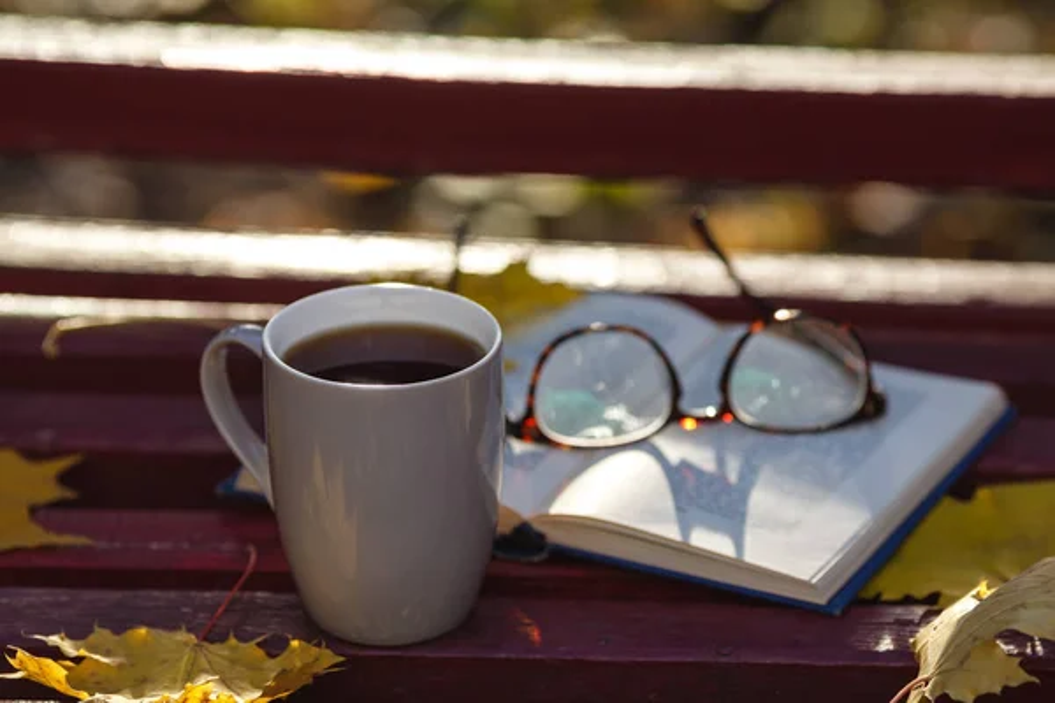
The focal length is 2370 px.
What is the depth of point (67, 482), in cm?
90.0
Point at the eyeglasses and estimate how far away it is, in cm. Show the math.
Pixel: (649, 384)
Opposite edges: (530, 384), (871, 369)
Span in the image = sqrt((871 - 530)^2 + (384 - 369)^2) = 341 px
Real span: about 13.4 cm
Distance = focal length * real span / span in the image = 2370 * 13.4 / 341 = 93.1 cm
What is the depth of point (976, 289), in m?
1.102
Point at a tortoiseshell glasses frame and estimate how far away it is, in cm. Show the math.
Pixel: (676, 389)
Opposite edges: (447, 287), (869, 364)
Span in the image = sqrt((869 - 447)^2 + (364 - 287)^2) = 429 px
Real span: about 16.4 cm
Distance = focal length * real span / span in the image = 2370 * 16.4 / 429 = 90.6 cm
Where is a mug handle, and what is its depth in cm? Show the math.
Pixel: (229, 405)
Opposite edges: (220, 333), (271, 505)
Span in the image = sqrt((271 - 220)^2 + (505 - 333)^2) = 179 px
Real span: about 6.2 cm
Distance = focal length * real span / span in the image = 2370 * 6.2 / 179 = 82.1 cm
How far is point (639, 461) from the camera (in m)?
0.874
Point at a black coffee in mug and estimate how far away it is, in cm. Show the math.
Pixel: (384, 354)
Opposite edges: (283, 359), (484, 352)
Span in the image = sqrt((484 - 283)^2 + (359 - 352)^2) = 201 px
Real span: about 6.9 cm
Distance = focal length * real span / span in the image = 2370 * 6.9 / 201 = 81.4 cm
